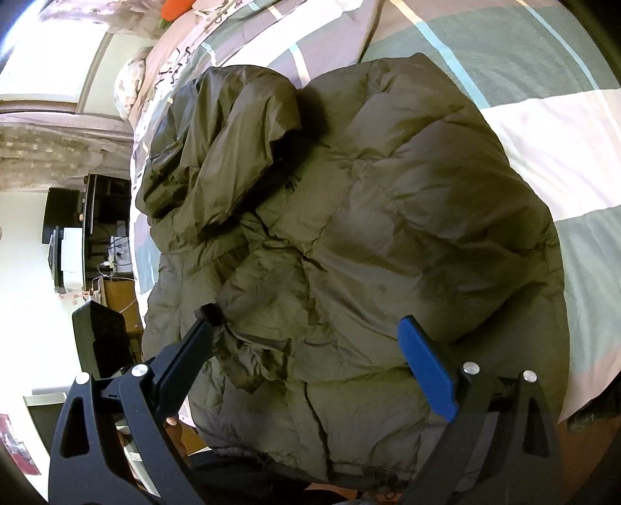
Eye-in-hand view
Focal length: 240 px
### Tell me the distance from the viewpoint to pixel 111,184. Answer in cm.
approx. 140.2 centimeters

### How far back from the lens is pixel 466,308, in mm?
approx. 144 millimeters

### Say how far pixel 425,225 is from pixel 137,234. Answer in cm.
approx. 92.4 centimeters

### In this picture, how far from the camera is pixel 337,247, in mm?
approx. 208 millimeters

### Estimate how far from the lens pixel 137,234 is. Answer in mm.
approx. 729 millimeters

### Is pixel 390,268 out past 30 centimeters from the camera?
no

